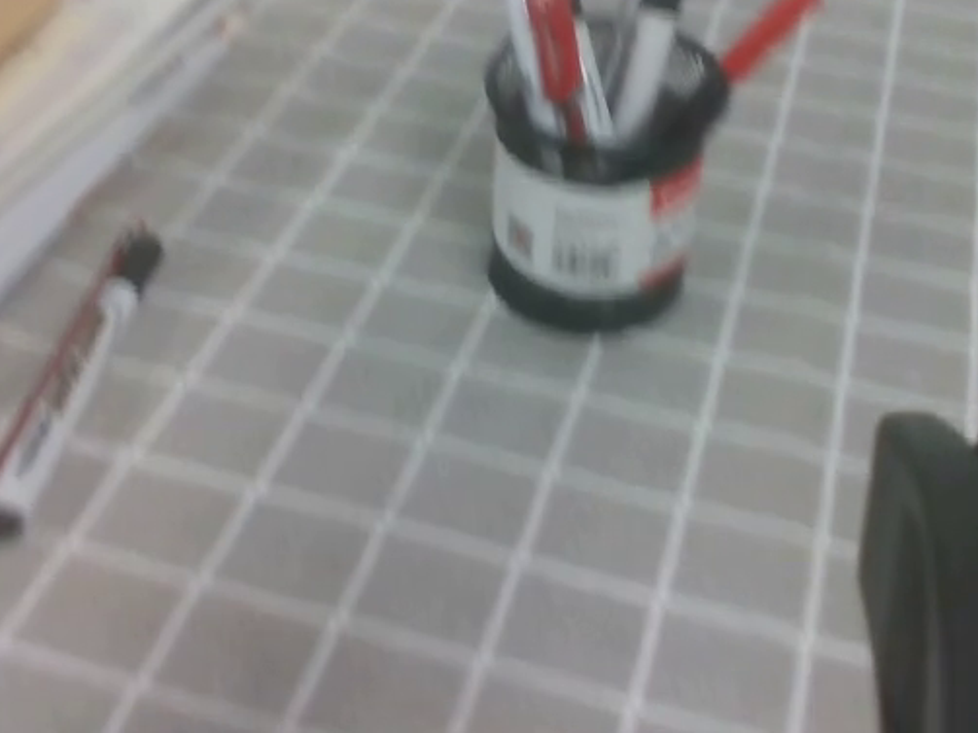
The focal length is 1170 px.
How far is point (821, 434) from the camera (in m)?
0.442
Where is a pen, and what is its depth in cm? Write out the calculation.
Location: (16, 475)
Edges: (22, 406), (69, 430)
Span in the image = √((69 - 22)² + (430 - 406)²) = 53 px
Real span ≈ 1.9 cm
Distance from the camera = focal length × real span / span in the image = 1170 × 1.9 / 53 = 41.9 cm
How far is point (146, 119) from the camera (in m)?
0.533
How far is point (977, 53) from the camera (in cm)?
64.3
